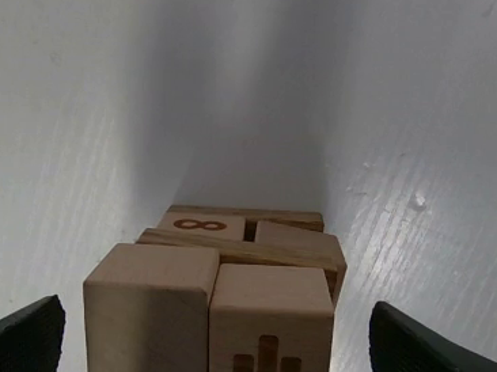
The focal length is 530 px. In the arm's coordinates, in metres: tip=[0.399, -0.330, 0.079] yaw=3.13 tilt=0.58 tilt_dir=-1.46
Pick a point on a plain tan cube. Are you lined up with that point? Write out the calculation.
Plain tan cube: pixel (147, 296)
Spot straight below the gripper: (213, 309)
Error right in the picture ≈ -0.013 m
Error up in the picture ≈ 0.012 m
Picture right, in the arm's axes = (cos(yaw), sin(yaw)) = (cos(3.13), sin(3.13)) = (-1.000, 0.012)
Picture up, in the arm's axes = (-sin(yaw), cos(yaw)) = (-0.012, -1.000)
Move = error right × picture right + error up × picture up = -0.013 × (-1.000, 0.012) + 0.012 × (-0.012, -1.000) = (0.013, -0.012) m
Target = tip + move = (0.399, -0.330) + (0.013, -0.012) = (0.412, -0.342) m
Distance to move = √(0.013² + (-0.012)²) = 0.018 m
Lined up (within 0.02 m)? 0.018 < 0.02, so yes
